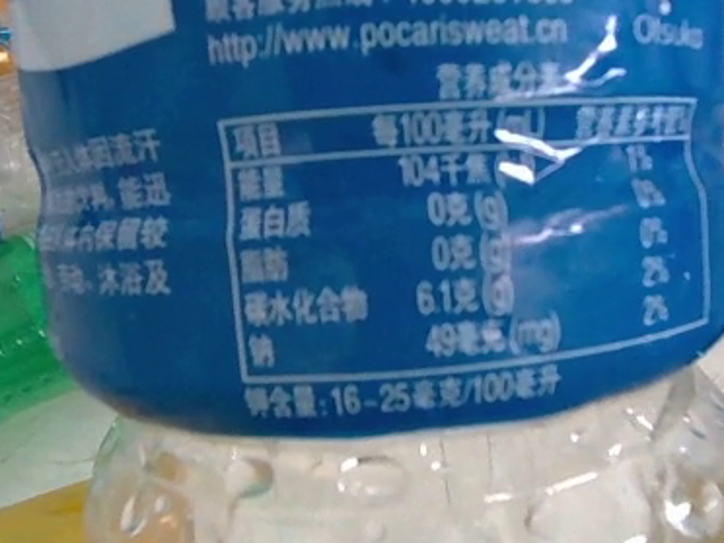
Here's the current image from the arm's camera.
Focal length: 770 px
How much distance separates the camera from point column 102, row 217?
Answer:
6.0 cm
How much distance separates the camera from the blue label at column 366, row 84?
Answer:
4.9 cm
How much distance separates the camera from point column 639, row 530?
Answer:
5.6 cm
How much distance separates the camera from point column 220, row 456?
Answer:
5.9 cm
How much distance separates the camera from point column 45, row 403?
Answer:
30.5 cm
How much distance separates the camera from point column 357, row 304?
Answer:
5.2 cm
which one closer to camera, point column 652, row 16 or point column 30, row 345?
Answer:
Point column 652, row 16
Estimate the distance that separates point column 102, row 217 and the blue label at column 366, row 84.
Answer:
2.4 cm
